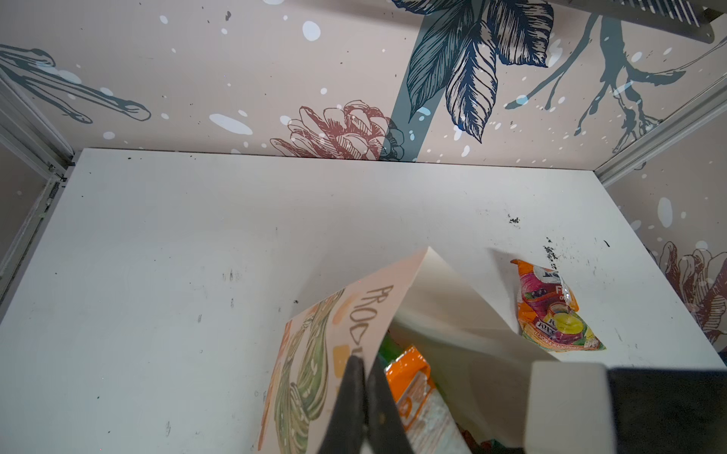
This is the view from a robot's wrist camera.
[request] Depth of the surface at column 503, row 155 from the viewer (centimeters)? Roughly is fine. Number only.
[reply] 62
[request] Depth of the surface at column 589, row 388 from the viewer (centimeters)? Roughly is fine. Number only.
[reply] 7
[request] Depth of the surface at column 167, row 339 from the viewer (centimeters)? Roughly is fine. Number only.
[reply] 32
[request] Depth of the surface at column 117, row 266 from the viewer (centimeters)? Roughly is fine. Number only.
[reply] 34
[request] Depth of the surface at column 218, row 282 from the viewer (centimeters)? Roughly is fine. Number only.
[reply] 36
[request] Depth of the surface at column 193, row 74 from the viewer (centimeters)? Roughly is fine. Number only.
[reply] 36
